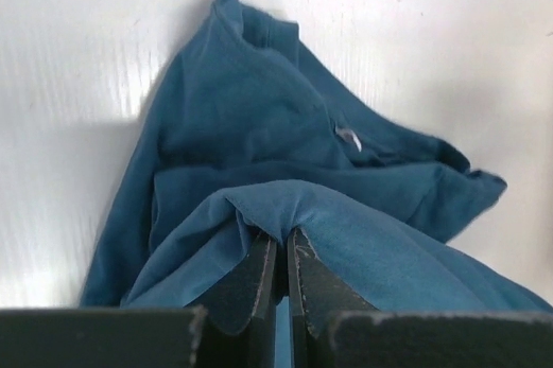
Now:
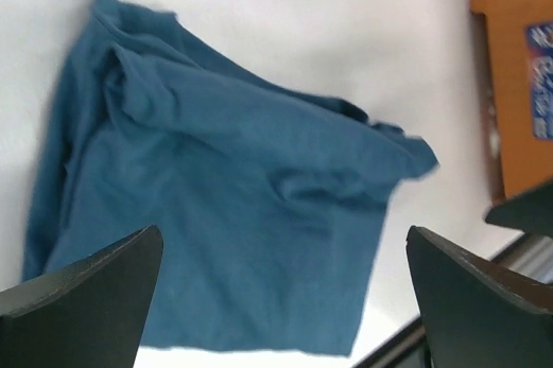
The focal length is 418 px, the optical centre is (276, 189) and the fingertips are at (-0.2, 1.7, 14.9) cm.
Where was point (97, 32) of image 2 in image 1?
[217, 38]
